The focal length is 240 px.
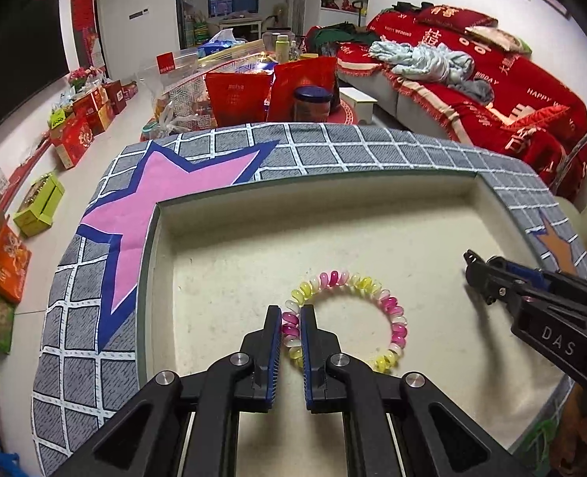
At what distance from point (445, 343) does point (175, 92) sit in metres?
0.694

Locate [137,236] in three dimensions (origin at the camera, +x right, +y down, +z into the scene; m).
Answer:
(-0.125, -0.003, 0.166)

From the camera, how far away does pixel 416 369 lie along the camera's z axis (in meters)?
0.111

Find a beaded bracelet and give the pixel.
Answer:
(353, 319)

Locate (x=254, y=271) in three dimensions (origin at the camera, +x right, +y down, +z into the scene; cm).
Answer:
(-2.4, 2.1, 14.9)

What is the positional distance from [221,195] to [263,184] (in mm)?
28

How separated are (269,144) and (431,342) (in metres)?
0.234

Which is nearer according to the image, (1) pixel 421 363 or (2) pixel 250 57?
(1) pixel 421 363

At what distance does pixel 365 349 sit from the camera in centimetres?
11.9

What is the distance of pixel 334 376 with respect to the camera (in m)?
0.069

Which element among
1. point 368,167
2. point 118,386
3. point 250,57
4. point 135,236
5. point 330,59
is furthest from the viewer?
point 250,57

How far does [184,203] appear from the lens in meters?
0.143

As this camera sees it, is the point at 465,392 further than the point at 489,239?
No

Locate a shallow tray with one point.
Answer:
(314, 194)

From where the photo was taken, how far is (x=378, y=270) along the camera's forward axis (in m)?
0.152

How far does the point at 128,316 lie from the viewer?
126 mm

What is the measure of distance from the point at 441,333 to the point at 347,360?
0.307ft

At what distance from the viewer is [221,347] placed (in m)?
0.119

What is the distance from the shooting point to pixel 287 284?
0.144 metres
